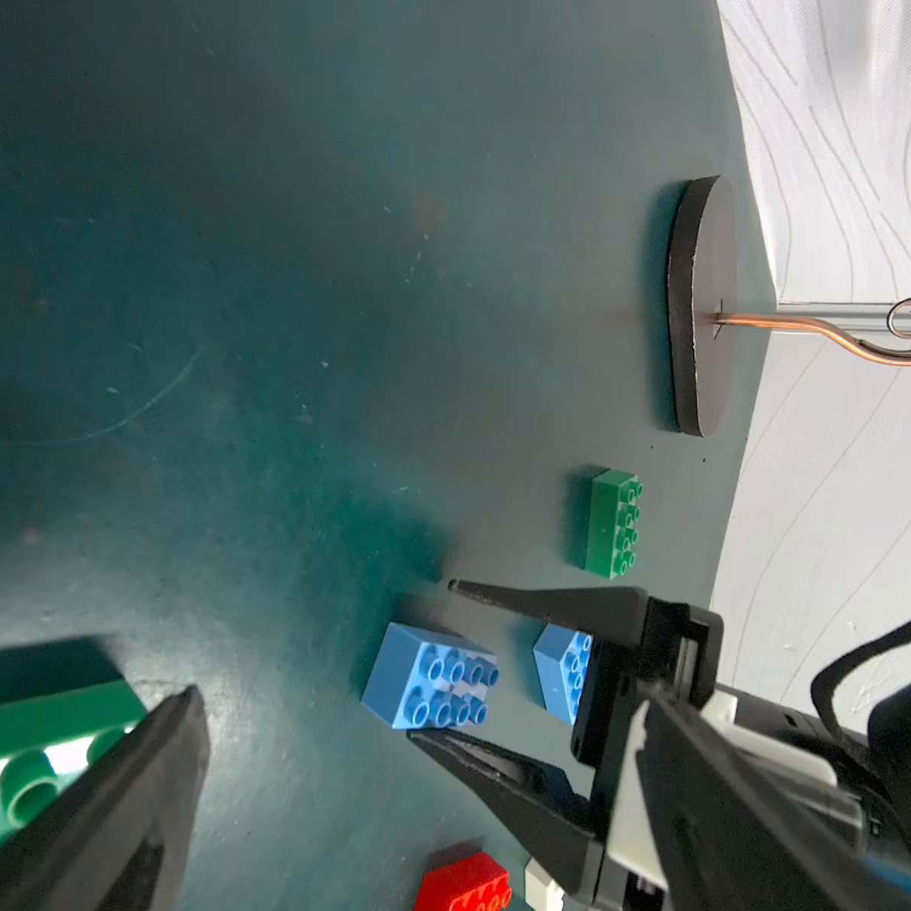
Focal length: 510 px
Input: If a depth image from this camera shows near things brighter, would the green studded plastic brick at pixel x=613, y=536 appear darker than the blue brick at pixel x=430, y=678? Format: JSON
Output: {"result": "yes"}
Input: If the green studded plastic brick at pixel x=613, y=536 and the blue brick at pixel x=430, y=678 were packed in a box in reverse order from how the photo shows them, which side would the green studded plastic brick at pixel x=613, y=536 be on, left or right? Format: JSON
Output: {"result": "left"}
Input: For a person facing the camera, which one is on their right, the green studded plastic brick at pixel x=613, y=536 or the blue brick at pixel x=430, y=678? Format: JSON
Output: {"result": "the blue brick"}
